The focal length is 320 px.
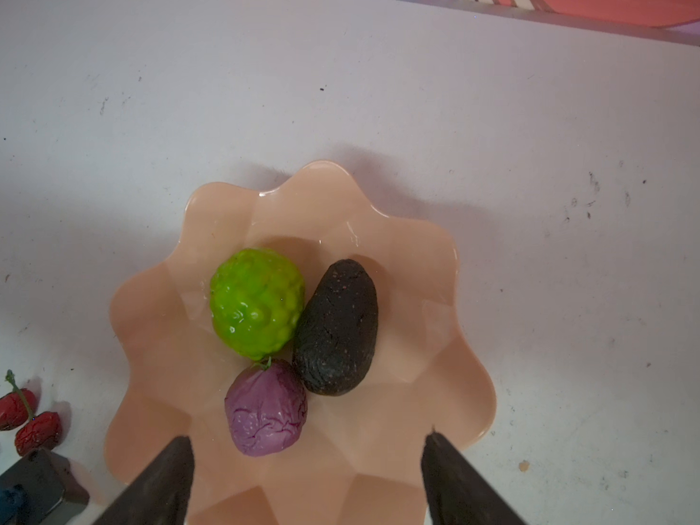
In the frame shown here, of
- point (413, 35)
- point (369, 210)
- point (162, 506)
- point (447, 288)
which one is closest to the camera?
point (162, 506)

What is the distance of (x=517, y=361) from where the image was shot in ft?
0.865

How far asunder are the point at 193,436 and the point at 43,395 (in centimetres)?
16.7

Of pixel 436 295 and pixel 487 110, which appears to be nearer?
pixel 436 295

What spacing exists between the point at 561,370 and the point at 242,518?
24.8 cm

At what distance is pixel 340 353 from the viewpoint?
0.674ft

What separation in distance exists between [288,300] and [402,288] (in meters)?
0.086

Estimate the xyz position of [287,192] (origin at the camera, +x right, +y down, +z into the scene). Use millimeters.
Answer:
(-50, -51, 246)

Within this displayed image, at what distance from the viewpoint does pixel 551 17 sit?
36.5 centimetres

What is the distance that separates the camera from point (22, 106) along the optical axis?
34.0 centimetres

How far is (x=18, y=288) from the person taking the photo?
0.279m

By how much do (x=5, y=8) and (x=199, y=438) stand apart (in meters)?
0.596

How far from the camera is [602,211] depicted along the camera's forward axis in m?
0.298

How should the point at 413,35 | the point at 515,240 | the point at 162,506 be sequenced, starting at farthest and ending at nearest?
the point at 413,35 → the point at 515,240 → the point at 162,506

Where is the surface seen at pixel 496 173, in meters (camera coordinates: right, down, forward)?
(0.128, -0.074, 0.308)

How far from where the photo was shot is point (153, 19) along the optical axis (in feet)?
1.218

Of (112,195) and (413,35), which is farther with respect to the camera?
(413,35)

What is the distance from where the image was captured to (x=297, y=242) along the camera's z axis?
0.264 metres

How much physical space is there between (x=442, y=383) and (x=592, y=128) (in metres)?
0.263

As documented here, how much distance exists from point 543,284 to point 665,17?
0.290 m

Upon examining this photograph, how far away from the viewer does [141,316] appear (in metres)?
0.218

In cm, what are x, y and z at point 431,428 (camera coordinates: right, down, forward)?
(5.0, 9.9, 20.9)

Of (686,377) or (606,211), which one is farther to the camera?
(606,211)
